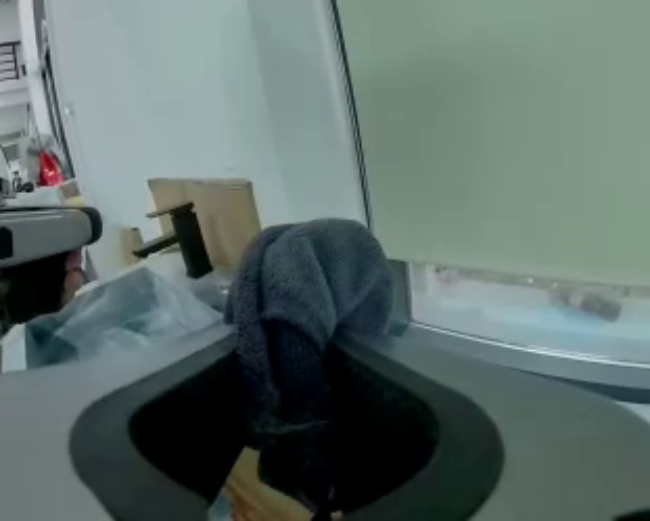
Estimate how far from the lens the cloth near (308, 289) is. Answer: 4.1 in
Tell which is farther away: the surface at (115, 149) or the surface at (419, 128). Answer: The surface at (115, 149)
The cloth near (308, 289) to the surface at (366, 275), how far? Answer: 0.9 in
